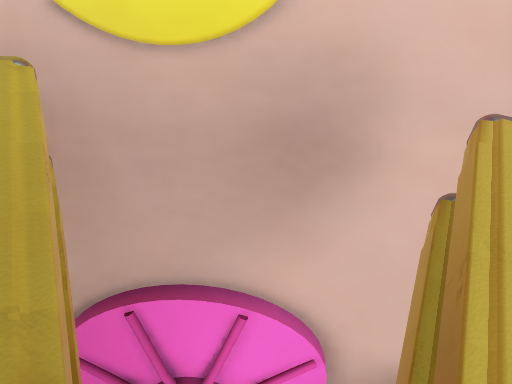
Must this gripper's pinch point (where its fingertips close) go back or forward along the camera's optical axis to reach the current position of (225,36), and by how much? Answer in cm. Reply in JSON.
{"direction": "forward", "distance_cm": 3.3}

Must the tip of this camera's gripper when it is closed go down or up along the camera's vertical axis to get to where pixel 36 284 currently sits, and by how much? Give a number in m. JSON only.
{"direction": "down", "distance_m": 0.028}

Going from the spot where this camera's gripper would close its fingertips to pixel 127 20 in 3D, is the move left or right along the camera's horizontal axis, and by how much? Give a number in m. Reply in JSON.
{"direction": "left", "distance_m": 0.046}

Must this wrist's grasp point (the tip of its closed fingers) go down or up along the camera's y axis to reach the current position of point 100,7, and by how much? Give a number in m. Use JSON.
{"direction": "up", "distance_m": 0.051}

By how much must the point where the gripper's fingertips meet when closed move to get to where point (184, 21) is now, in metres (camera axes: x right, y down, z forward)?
(-0.025, -0.047, 0.022)

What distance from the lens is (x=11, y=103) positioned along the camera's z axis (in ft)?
0.355

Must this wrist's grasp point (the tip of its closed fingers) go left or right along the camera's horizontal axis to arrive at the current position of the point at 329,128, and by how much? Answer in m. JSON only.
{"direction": "right", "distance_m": 0.032}

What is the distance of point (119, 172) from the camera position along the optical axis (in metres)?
0.222

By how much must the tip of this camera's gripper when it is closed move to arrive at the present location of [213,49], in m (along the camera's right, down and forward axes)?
(-0.016, -0.042, 0.037)

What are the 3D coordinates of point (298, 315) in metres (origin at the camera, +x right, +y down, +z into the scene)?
(0.026, 0.076, 0.291)

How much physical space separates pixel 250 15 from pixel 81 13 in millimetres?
60

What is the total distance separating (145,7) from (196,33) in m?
0.019

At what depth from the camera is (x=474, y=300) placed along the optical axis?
8.1cm

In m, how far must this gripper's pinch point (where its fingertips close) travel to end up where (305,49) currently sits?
0.058

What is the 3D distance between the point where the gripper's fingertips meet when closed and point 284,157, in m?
0.070

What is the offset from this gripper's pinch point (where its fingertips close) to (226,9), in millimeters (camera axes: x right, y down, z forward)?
(-10, -50, 19)

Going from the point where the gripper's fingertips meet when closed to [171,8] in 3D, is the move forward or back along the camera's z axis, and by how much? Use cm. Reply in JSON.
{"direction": "forward", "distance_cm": 1.9}

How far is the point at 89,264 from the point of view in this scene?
263mm

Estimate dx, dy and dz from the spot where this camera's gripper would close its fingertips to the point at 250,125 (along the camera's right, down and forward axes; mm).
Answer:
(-2, -15, 58)
